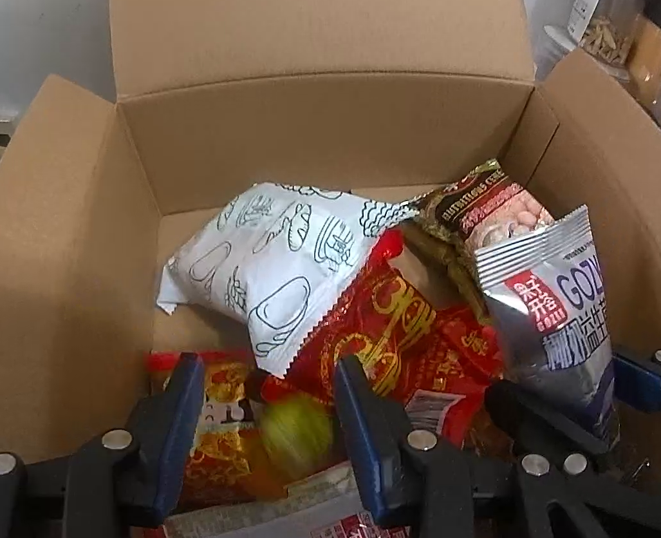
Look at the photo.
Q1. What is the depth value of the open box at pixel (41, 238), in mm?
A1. 97 mm.

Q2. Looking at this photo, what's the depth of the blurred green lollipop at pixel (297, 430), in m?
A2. 0.145 m.

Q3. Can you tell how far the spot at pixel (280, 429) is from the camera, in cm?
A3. 14.4 cm.

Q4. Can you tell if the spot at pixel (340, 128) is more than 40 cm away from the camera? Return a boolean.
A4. False

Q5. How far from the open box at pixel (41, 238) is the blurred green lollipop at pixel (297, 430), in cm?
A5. 11.5 cm.

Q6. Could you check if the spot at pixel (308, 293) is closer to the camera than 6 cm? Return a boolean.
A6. False

